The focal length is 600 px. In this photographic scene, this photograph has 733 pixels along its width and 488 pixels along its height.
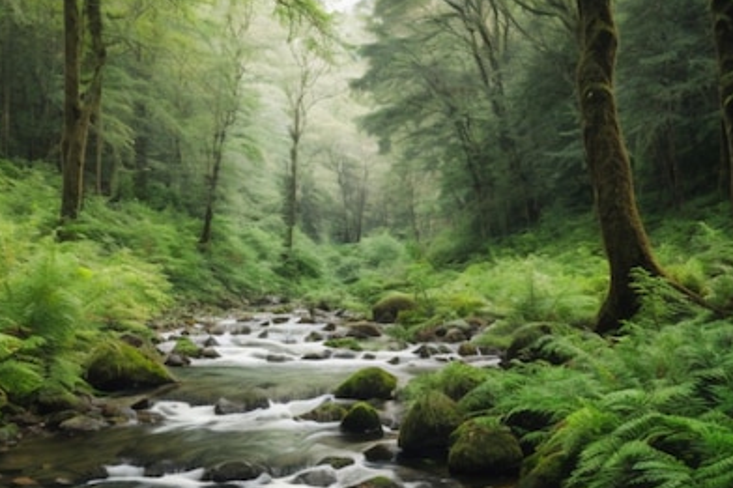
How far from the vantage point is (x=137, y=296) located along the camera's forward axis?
1096 cm

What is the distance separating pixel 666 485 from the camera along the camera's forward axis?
3.77m

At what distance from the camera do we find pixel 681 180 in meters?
20.3

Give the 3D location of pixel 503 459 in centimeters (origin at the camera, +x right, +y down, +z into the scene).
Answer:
(124, 194, 566)

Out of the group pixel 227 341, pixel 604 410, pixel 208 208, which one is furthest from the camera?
pixel 208 208

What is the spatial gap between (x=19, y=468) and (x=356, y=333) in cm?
898

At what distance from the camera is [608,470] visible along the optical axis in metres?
4.35

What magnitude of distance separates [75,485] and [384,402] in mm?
3951

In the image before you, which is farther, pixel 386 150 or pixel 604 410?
pixel 386 150

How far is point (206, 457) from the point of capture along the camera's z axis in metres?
6.30

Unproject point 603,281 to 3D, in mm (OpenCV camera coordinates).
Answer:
(4503, 680, 11656)

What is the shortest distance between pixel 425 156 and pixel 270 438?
75.7 feet

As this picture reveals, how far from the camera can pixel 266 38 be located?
82.8 feet

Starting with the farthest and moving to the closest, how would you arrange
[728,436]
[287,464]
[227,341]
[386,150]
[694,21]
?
1. [386,150]
2. [694,21]
3. [227,341]
4. [287,464]
5. [728,436]

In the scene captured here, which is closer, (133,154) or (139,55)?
(139,55)

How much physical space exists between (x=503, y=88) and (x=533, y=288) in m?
15.1

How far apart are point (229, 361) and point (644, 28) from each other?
51.9 feet

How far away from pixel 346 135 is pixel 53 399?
150ft

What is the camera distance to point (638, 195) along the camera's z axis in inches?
860

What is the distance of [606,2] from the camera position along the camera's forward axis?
8.27 metres

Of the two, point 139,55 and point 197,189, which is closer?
point 139,55

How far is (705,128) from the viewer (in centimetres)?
1847

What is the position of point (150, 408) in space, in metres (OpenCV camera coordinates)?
(-2.77, 2.08, 7.74)
